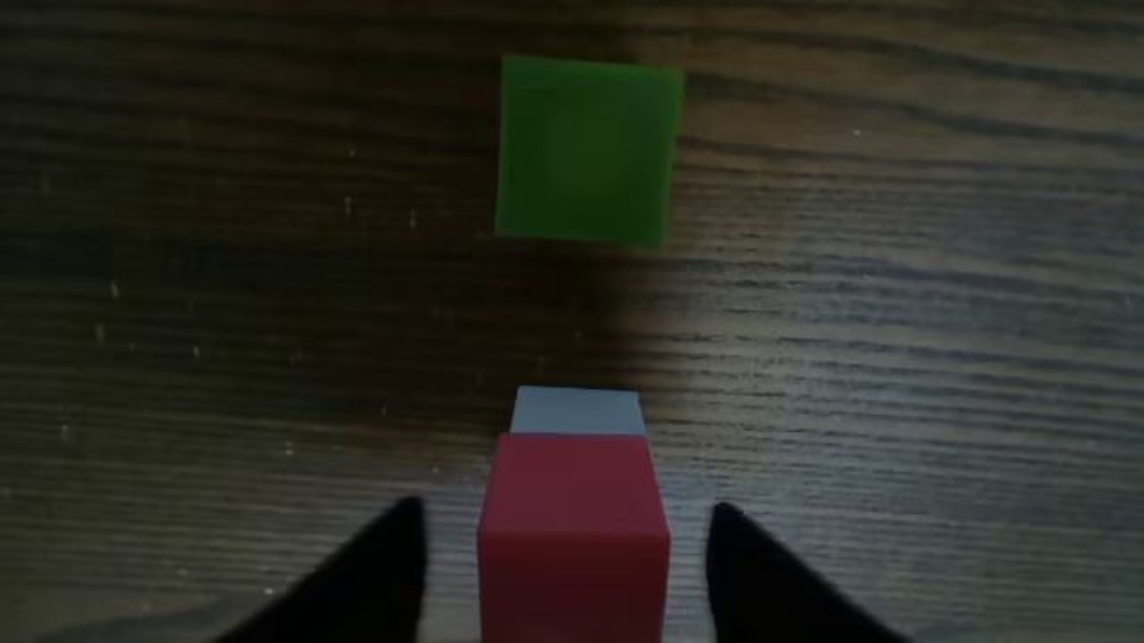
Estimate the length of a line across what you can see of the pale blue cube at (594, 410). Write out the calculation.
Physical span ≈ 2.5 cm
Edge pixels: (514, 409), (641, 411)
Span in pixels = √((641 - 514)² + (411 - 409)²) = 127 px
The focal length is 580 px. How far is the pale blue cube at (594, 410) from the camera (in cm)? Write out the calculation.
Depth = focal length · physical span / span in pixels = 580 · 2.5 / 127 = 11.4 cm
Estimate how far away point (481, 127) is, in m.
0.109
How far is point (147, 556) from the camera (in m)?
0.140
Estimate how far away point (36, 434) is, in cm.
13.0
